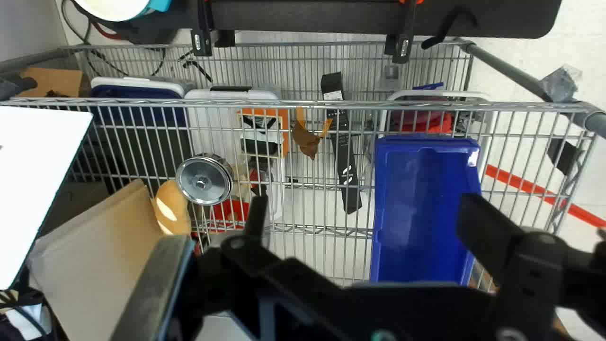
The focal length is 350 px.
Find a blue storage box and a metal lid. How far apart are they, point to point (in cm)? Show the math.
Blue storage box: at (426, 169), depth ≈ 54.0 cm
Metal lid: at (205, 172), depth ≈ 59.7 cm
Difference across the image ≈ 36.0 cm
Depth difference = 59.7 - 54.0 = 5.7 cm
Total distance = √(difference across the image² + depth difference²) = √(36.0² + 5.7²) = 36.4 cm
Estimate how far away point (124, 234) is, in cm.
63.8
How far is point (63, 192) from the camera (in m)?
0.639
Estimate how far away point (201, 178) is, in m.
0.603
